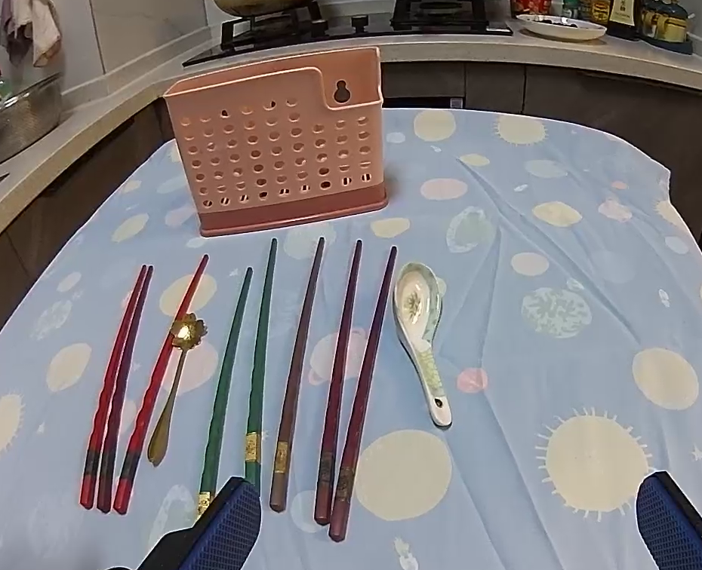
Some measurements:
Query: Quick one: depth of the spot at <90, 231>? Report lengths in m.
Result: About 0.512 m
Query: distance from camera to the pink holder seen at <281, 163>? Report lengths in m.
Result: About 0.405 m
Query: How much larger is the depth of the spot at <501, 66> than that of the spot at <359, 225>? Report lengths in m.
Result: About 0.409 m
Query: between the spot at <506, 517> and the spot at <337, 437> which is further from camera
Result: The spot at <337, 437>
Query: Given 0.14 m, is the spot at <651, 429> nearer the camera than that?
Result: No
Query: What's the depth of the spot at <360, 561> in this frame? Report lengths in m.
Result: About 0.196 m
